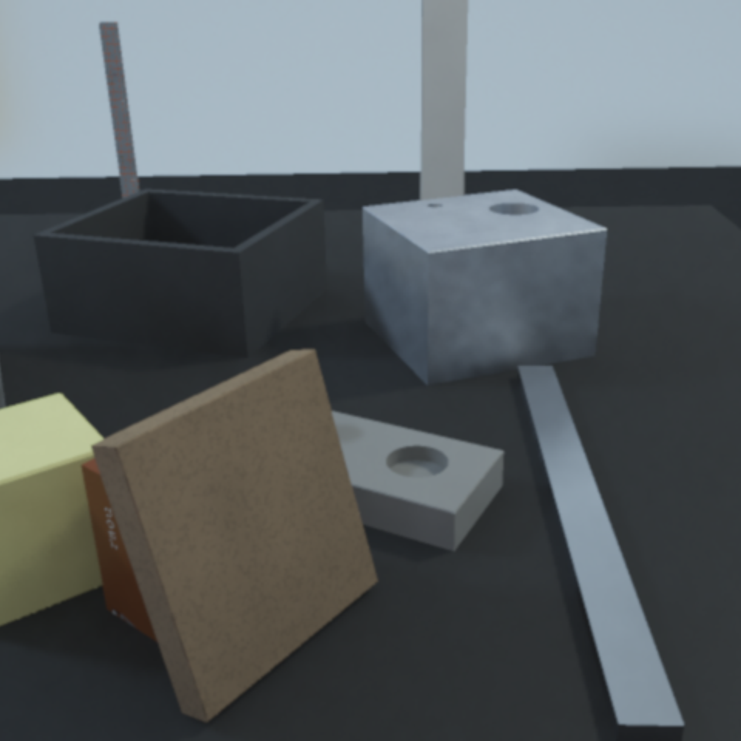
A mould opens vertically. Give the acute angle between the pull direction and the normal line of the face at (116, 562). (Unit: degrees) About 90°.
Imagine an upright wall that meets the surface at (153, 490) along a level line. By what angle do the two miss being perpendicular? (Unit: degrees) About 73°.
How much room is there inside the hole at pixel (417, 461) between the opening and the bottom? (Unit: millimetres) About 7mm.
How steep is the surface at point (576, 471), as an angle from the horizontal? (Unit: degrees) About 0°.
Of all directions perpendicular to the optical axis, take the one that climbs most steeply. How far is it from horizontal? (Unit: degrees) About 65°.
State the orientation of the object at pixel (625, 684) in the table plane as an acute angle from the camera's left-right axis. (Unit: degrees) About 88°.
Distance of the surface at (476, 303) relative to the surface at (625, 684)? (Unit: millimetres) About 226mm.
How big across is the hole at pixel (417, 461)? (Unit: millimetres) About 25mm.
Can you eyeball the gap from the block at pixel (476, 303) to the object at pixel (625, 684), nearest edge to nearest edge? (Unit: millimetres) About 8mm.
